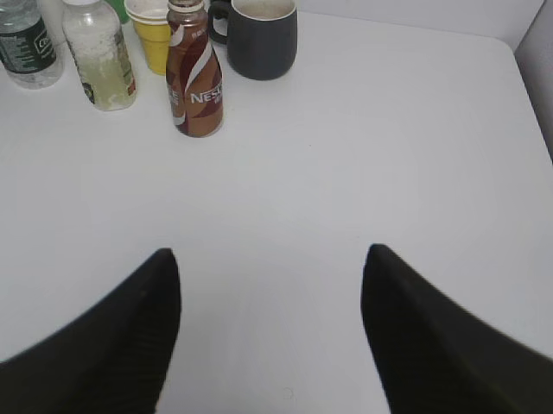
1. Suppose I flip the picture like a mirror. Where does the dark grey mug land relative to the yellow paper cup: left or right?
left
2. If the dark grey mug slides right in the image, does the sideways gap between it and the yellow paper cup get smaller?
no
